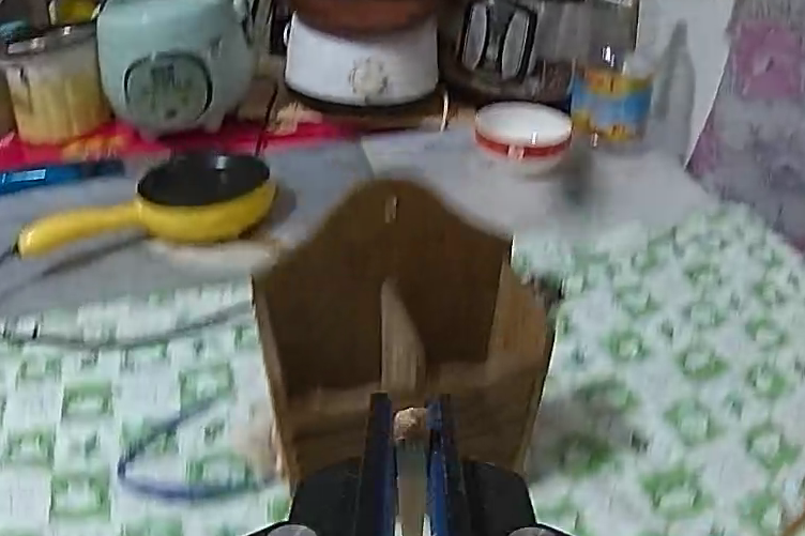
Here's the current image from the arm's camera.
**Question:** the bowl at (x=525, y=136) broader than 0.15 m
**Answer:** No.

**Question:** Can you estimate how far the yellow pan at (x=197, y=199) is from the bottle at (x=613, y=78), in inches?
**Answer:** 20.7

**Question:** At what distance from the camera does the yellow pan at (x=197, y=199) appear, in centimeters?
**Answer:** 64.5

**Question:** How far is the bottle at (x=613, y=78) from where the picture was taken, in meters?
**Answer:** 0.795

